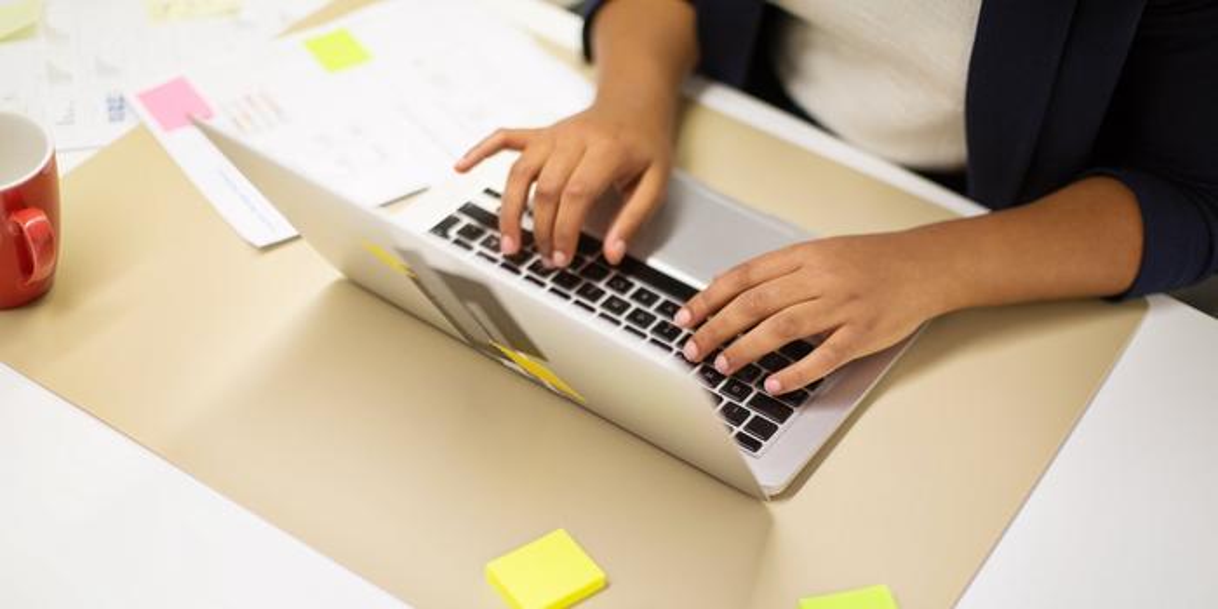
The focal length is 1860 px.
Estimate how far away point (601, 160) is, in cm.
138.7
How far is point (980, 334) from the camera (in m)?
1.337
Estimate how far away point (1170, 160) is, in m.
1.378
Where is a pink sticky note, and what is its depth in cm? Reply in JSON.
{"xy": [174, 105], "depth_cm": 149.7}
